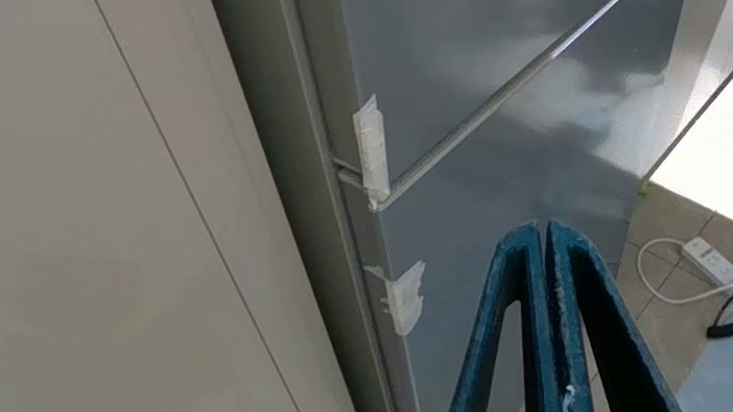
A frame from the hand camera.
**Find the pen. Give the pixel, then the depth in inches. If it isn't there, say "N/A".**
N/A

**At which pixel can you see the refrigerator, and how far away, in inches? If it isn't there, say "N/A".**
(483, 25), 20.5 inches

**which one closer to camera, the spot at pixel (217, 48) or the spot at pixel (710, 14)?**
The spot at pixel (217, 48)

